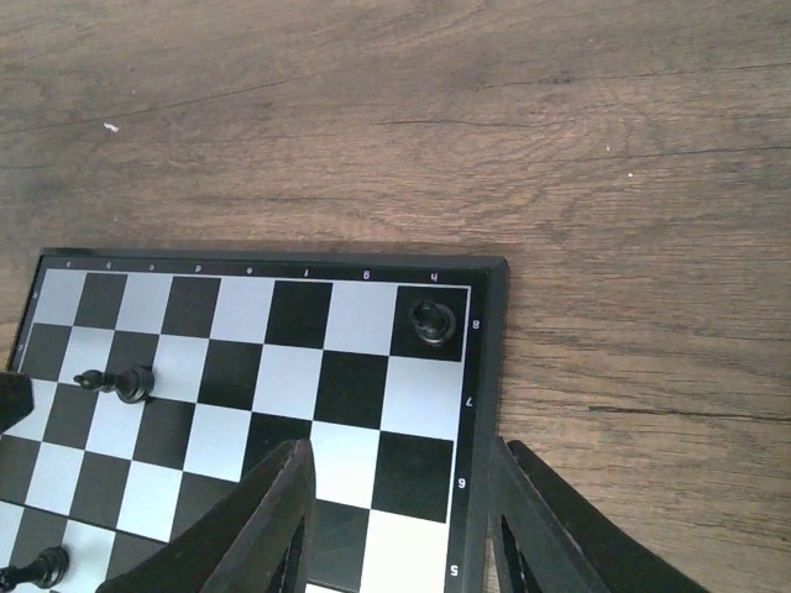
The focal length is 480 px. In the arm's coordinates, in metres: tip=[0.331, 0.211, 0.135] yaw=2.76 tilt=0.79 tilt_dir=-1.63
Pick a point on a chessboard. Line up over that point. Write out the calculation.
Chessboard: pixel (270, 349)
Spot straight below the gripper: (479, 457)
Gap right in the image: about -0.096 m
Gap up in the image: about 0.048 m
Image right, in the arm's axes = (cos(yaw), sin(yaw)) = (cos(2.76), sin(2.76)) = (-0.928, 0.372)
Image up, in the arm's axes = (-sin(yaw), cos(yaw)) = (-0.372, -0.928)
Move = gap right * image right + gap up * image up = -0.096 * (-0.928, 0.372) + 0.048 * (-0.372, -0.928) = (0.071, -0.080) m
New position = tip + move = (0.331, 0.211) + (0.071, -0.080) = (0.402, 0.131) m
Length of the move = sqrt(0.071^2 + (-0.080)^2) = 0.107 m
Lined up to begin with (within 0.02 m)? 0.107 >= 0.02, so no
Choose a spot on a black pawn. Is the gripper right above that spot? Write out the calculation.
Black pawn: pixel (433, 320)
Spot straight below the gripper: (479, 457)
Gap right in the image: about -0.011 m
Gap up in the image: about 0.049 m
Image right, in the arm's axes = (cos(yaw), sin(yaw)) = (cos(2.76), sin(2.76)) = (-0.928, 0.372)
Image up, in the arm's axes = (-sin(yaw), cos(yaw)) = (-0.372, -0.928)
Move = gap right * image right + gap up * image up = -0.011 * (-0.928, 0.372) + 0.049 * (-0.372, -0.928) = (-0.008, -0.050) m
New position = tip + move = (0.331, 0.211) + (-0.008, -0.050) = (0.323, 0.161) m
Length of the move = sqrt((-0.008)^2 + (-0.050)^2) = 0.051 m
Lined up (within 0.02 m)? 0.051 >= 0.02, so no
